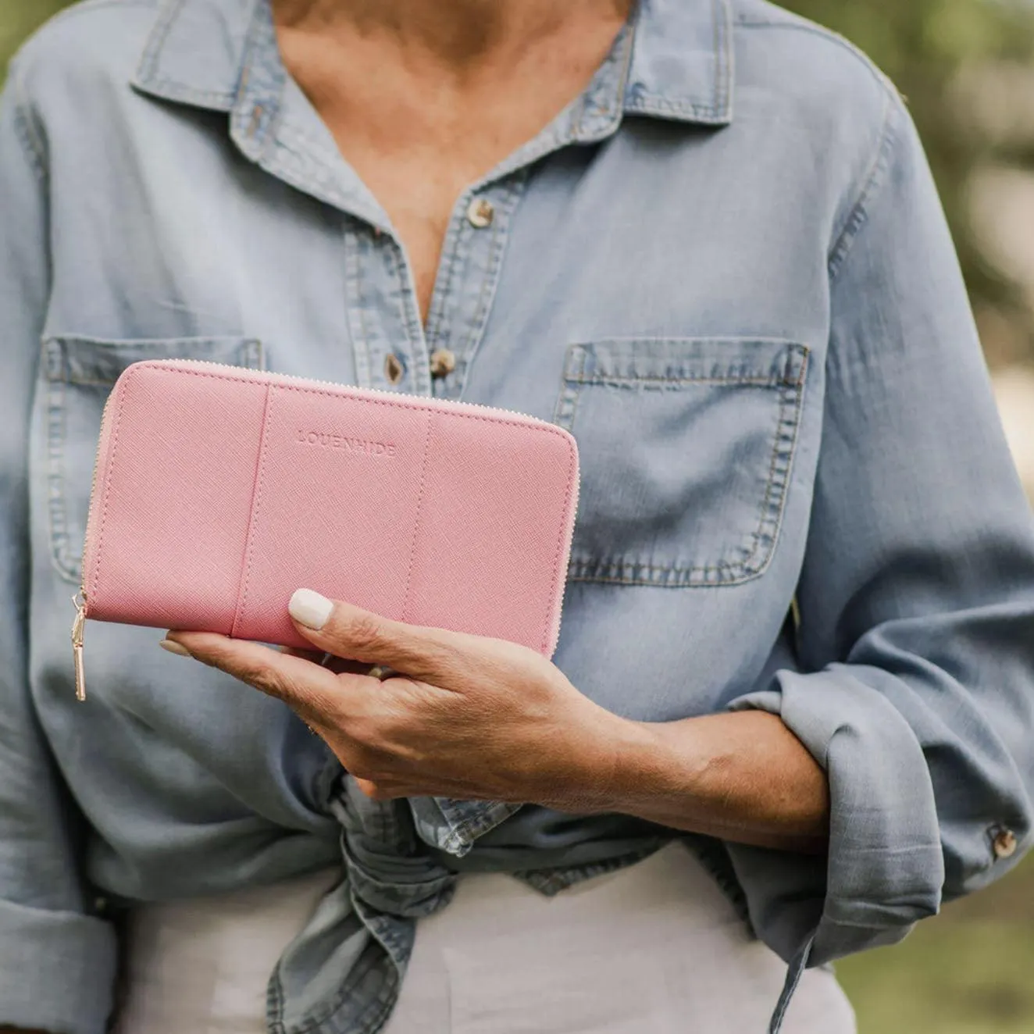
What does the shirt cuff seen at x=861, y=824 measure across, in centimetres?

12.2 cm

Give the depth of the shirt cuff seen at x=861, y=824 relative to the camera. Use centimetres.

96.4 cm

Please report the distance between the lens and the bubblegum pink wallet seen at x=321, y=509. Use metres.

0.892 m

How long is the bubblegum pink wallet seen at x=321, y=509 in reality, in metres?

0.188 m

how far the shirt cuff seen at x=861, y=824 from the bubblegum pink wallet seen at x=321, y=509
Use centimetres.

27.0 cm

